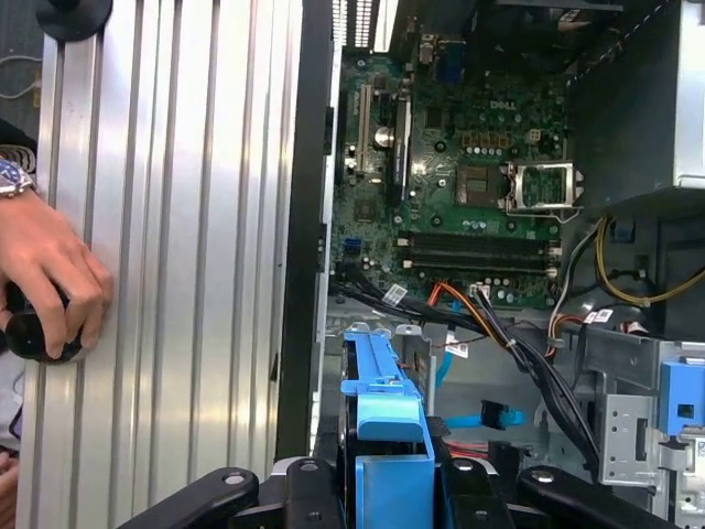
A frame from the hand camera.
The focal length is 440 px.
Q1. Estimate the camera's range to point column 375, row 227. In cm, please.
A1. approx. 43.2 centimeters

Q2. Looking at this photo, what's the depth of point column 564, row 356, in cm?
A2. approx. 39.6 centimeters

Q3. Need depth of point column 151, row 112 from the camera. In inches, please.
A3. approx. 17.9 inches

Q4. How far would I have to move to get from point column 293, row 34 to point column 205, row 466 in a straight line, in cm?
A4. approx. 45.9 centimeters

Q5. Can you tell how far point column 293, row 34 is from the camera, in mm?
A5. approx. 458 millimeters

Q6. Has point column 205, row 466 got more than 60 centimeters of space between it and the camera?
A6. no

